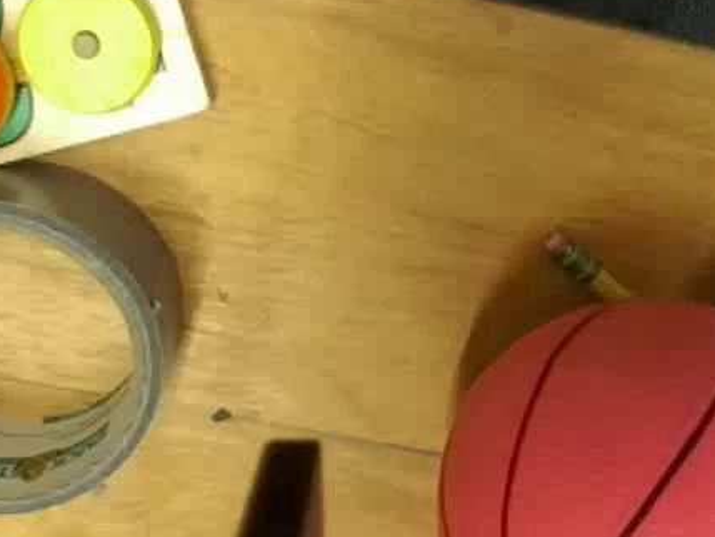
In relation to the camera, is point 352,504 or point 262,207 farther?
point 352,504

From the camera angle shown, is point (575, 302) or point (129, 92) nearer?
point (129, 92)

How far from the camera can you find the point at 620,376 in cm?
30.2

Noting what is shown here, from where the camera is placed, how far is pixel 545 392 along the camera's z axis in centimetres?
30.8

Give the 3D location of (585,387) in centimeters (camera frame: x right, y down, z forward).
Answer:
(5.7, 3.0, 30.3)

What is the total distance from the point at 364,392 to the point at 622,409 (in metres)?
0.112

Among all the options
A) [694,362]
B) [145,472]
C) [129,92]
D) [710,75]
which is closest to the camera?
[694,362]

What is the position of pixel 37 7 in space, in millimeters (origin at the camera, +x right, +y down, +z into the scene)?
(-83, -68, 329)

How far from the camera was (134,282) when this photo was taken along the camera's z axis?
1.078 ft

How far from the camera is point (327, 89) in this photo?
35.8 cm

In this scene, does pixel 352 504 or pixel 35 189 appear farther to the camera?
pixel 352 504

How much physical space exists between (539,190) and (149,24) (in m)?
0.123

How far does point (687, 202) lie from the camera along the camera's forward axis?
0.371m

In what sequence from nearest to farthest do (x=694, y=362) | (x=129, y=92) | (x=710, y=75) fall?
1. (x=694, y=362)
2. (x=129, y=92)
3. (x=710, y=75)

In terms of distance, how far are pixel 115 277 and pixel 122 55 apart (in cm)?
6.0

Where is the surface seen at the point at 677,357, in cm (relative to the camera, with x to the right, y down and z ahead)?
(8.1, 2.3, 30.4)

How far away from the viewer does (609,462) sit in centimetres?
29.0

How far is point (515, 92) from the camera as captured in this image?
1.180 feet

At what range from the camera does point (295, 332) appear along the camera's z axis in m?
0.381

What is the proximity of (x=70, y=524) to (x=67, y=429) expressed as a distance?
0.138 ft

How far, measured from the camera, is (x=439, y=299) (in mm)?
379

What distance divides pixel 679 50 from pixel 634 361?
0.344 ft

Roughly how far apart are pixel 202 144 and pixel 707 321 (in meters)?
0.153
